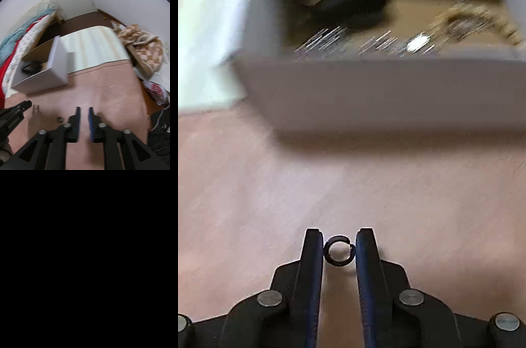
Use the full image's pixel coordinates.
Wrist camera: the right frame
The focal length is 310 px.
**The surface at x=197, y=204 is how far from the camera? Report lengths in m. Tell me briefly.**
The distance between the lens and the surface at x=197, y=204 is 0.151 metres.

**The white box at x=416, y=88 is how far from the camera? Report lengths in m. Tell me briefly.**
The distance between the lens and the white box at x=416, y=88 is 0.120 metres.

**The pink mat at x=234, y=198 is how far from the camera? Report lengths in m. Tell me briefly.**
The distance between the lens and the pink mat at x=234, y=198 is 0.153 metres.

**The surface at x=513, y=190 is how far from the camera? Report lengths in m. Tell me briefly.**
The distance between the lens and the surface at x=513, y=190 is 0.154 metres.

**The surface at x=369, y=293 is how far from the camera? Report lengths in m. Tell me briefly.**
The distance between the lens and the surface at x=369, y=293 is 0.084 metres.

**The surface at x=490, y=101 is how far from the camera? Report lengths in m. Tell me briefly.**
The distance between the lens and the surface at x=490, y=101 is 0.130 metres.

